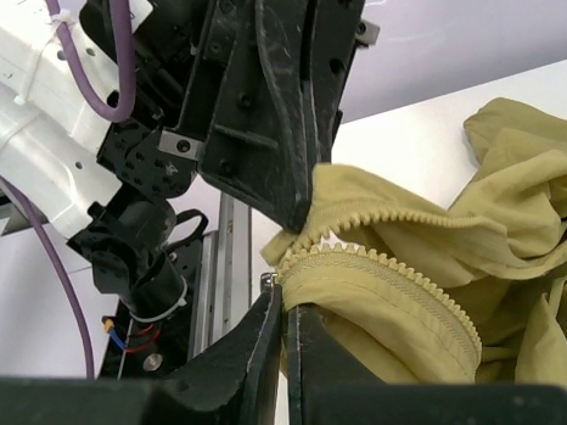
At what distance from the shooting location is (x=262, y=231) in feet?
1.898

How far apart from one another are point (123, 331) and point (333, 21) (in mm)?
397

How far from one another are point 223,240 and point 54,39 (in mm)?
319

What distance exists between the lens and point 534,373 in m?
0.283

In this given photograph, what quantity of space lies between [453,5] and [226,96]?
55.9 centimetres

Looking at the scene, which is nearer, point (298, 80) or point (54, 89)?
point (298, 80)

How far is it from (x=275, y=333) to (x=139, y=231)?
33.3 centimetres

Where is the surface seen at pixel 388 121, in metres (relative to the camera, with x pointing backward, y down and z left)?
(-0.685, -0.130, -0.151)

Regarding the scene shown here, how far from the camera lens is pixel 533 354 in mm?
290

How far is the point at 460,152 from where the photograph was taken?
0.578 metres

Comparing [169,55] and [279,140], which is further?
[169,55]

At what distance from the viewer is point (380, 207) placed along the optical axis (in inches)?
6.09

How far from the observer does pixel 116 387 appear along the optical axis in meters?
0.037

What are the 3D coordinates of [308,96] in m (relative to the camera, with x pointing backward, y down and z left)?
(-0.193, -0.046, -0.010)

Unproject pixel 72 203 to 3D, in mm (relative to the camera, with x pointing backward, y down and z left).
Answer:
(-392, -6, 170)

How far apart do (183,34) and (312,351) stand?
231 millimetres

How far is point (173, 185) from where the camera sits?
1.118 ft

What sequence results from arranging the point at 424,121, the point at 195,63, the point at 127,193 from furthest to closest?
the point at 424,121, the point at 127,193, the point at 195,63

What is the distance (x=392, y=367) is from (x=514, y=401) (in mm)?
107

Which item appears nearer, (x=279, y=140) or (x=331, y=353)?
(x=331, y=353)

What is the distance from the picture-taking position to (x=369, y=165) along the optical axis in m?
0.616

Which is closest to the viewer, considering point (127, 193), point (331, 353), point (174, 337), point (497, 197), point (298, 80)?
point (331, 353)

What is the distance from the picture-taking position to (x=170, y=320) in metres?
0.491
